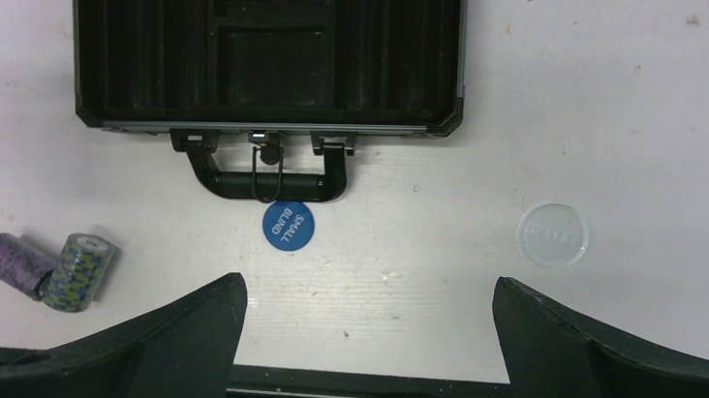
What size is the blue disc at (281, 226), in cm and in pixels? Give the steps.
Real span ≈ 4.9 cm
Edges: (262, 226), (314, 226)
Apparent span = 314 - 262 = 52 px
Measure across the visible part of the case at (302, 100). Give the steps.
Real span ≈ 31.6 cm
Edges: (77, 100), (462, 100)
Apparent span = 462 - 77 = 385 px
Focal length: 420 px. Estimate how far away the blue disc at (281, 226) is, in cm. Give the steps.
Distance = focal length * real span / apparent span = 420 * 4.9 / 52 = 39.6 cm
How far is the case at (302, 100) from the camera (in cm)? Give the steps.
Distance = focal length * real span / apparent span = 420 * 31.6 / 385 = 34.5 cm
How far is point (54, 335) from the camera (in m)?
0.433
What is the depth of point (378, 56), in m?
0.345
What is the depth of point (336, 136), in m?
0.335
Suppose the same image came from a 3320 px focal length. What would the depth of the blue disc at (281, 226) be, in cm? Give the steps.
Distance = focal length * real span / apparent span = 3320 * 4.9 / 52 = 312.8 cm
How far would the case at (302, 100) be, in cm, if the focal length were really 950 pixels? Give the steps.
Distance = focal length * real span / apparent span = 950 * 31.6 / 385 = 78.0 cm
